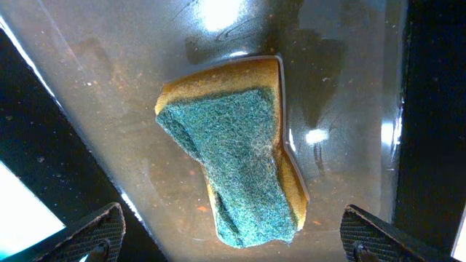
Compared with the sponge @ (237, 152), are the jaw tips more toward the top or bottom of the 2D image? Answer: bottom
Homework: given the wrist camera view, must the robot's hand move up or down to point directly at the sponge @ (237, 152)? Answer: up
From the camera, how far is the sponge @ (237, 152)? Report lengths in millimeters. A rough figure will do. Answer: 100 millimeters
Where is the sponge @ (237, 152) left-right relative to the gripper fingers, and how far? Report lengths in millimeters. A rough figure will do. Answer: 3 millimeters right
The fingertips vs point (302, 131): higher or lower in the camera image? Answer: lower
